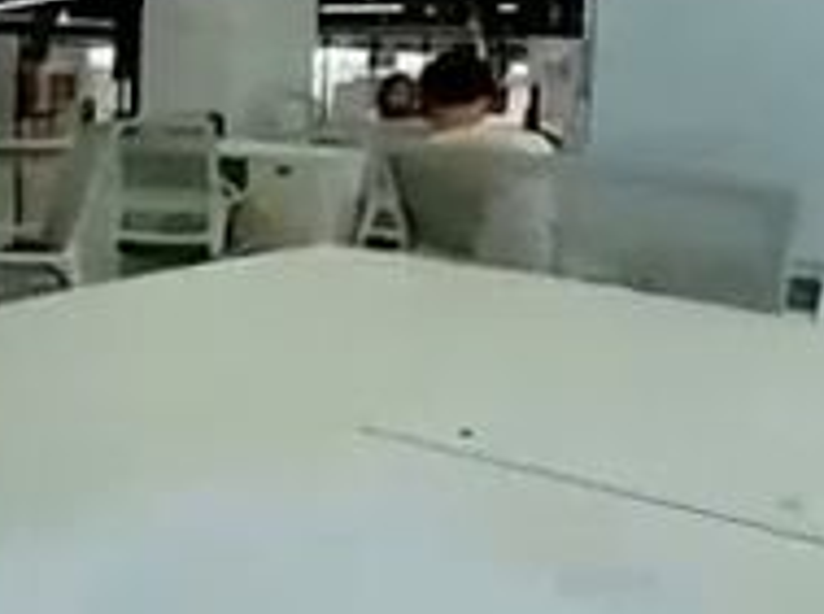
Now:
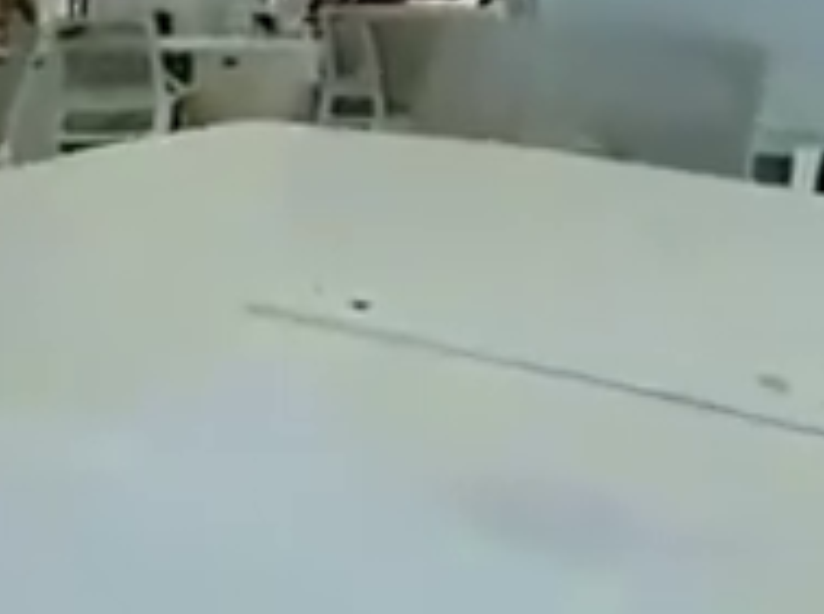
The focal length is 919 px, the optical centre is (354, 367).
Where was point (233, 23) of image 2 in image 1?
[284, 129]
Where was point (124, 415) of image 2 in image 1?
[284, 513]
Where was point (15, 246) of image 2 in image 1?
[144, 358]
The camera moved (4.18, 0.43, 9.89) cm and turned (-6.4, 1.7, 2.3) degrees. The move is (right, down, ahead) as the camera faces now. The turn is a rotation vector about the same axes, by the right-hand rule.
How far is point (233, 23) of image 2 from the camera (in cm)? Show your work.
Match in image 1: (284, 129)
Lens distortion: too large to triangulate
Depth by eye ≈ 497.6 cm
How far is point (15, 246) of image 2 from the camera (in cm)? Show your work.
Match in image 1: (144, 358)
Lens distortion: too large to triangulate
Depth by eye ≈ 56.5 cm
